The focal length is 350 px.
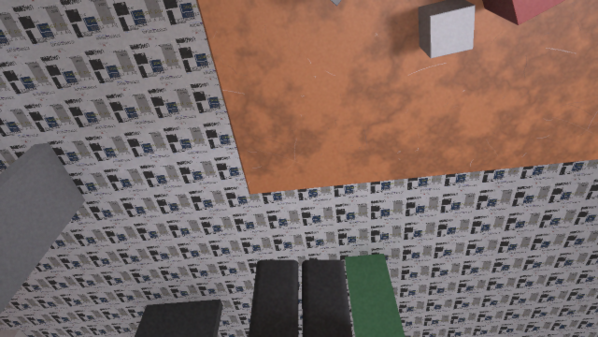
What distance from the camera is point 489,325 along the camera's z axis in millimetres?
2254

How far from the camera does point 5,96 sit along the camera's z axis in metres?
1.327

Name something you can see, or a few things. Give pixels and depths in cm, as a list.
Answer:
- cube (446, 27): 26.9 cm

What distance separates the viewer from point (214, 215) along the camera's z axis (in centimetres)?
168.8

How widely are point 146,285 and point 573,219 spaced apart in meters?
2.273

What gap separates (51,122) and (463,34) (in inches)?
62.11

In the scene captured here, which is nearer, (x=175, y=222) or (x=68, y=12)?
(x=68, y=12)

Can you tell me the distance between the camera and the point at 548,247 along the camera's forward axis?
1.824 meters

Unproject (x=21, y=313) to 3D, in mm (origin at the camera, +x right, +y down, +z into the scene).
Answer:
(-1713, 892, 2165)

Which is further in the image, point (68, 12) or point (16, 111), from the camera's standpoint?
point (16, 111)

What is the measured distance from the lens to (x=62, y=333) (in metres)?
2.304

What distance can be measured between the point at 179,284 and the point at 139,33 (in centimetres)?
138.5

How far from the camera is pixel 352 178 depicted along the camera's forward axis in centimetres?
39.6

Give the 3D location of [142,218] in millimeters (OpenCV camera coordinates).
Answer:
(-759, 242, 1698)

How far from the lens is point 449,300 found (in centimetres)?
209.3

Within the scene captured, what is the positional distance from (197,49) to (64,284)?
164.7cm

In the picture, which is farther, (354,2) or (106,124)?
(106,124)

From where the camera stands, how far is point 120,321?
7.288 feet
